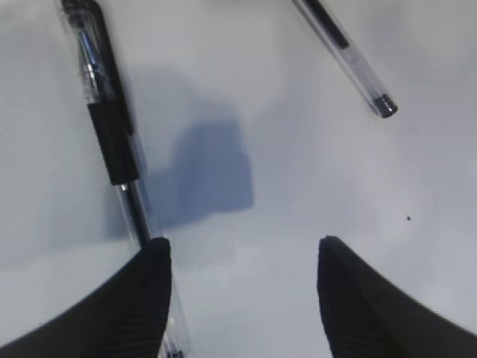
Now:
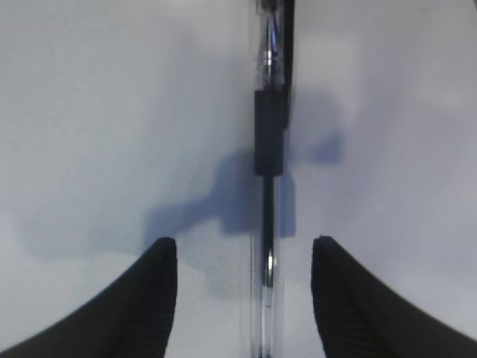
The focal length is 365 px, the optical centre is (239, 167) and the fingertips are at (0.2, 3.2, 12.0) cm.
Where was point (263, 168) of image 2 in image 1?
[117, 178]
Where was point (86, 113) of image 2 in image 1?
out of view
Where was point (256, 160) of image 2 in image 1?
[108, 171]
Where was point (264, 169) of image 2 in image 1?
[118, 178]
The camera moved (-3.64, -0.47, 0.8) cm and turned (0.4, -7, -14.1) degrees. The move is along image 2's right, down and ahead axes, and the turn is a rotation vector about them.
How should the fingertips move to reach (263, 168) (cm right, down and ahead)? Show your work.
In image 1: (117, 178)
Lens distortion: small
With the camera's turn undone = (117, 178) rotated by (-0.4, 7, 14.1) degrees = (165, 156)
Shift in x = 165 - 263 = -98 px
Pixels from centre = 165 - 239 = -74 px
Depth = (focal length * move right - pixels from centre * move ahead) / shift = (365 * (-3.64) - (-74) * 0.8) / (-98) = (-1328.6 - (-59.2)) / (-98) = -1269.4 / (-98) = 13.0 cm
Right of the camera = (x - centre x) * depth / focal length = (263 - 239) * 13.0 / 365 = 0.9 cm
Down from the camera = (y - centre y) * depth / focal length = (168 - 167) * 13.0 / 365 = 0.0 cm
From the fingertips = (right, down, depth) - fingertips = (0.9, 0.0, 13.0) - (0.2, 3.2, 12.0) = (0.7, -3.2, 1.0) cm
Would the fingertips close on that exact spot? no
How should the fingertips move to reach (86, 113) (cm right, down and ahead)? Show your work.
In image 1: out of view, so can't triangulate
Depth by eye ~ 12.3 cm
Right of the camera = (x - centre x) * depth / focal length = (86 - 239) * 12.3 / 365 = -5.2 cm
Down from the camera = (y - centre y) * depth / focal length = (113 - 167) * 12.3 / 365 = -1.8 cm
From the fingertips = (right, down, depth) - fingertips = (-5.2, -1.8, 12.3) - (0.2, 3.2, 12.0) = (-5.4, -5.0, 0.3) cm
Would the fingertips close on that exact spot? no
